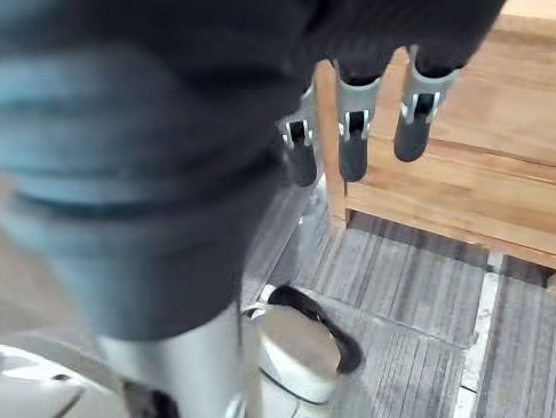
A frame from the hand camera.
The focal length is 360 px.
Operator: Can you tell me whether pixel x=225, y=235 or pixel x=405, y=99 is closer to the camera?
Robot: Pixel x=225, y=235
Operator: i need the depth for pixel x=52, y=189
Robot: 6 centimetres
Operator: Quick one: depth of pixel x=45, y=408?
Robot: 14 centimetres
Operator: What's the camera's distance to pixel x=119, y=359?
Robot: 8 centimetres
